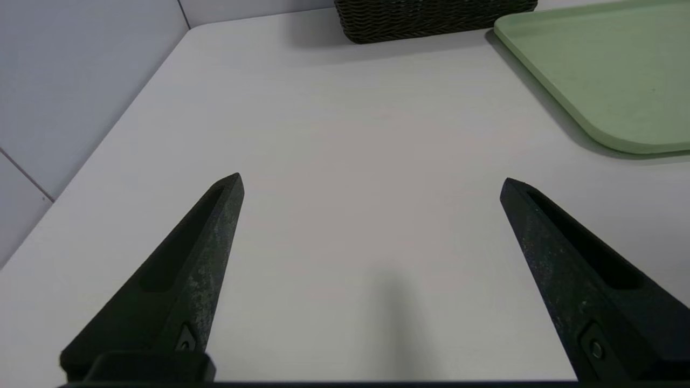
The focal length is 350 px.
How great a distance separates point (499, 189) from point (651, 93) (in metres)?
0.180

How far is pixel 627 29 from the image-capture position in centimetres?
37.4

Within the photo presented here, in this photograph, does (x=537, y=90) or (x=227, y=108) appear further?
(x=227, y=108)

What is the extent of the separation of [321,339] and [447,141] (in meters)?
0.179

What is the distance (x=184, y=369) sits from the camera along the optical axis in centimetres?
5.7

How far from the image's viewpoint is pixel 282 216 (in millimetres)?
240

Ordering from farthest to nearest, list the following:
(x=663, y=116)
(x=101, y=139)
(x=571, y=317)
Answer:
(x=101, y=139) > (x=663, y=116) > (x=571, y=317)

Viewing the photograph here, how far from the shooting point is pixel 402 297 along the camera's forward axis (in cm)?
18.7

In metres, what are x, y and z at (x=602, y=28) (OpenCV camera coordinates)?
(0.288, -0.188, 0.383)

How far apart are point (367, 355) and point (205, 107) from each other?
0.307 m

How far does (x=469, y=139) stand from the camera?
0.903 feet

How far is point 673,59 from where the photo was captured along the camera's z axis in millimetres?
321

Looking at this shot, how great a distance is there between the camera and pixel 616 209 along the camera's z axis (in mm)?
210

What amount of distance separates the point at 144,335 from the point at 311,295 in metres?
0.136

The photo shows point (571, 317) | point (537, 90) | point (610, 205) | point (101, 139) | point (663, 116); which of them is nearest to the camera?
point (571, 317)

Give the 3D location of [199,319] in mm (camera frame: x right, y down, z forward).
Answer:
(-34, 29, 81)

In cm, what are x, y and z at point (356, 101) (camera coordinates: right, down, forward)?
(1.2, -9.2, 33.9)

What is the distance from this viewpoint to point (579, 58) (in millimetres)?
343

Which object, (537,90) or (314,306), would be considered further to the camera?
(537,90)

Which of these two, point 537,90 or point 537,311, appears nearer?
point 537,311

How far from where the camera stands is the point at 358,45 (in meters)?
0.435

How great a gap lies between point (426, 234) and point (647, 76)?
0.885 feet

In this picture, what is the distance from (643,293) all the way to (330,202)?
0.187 m
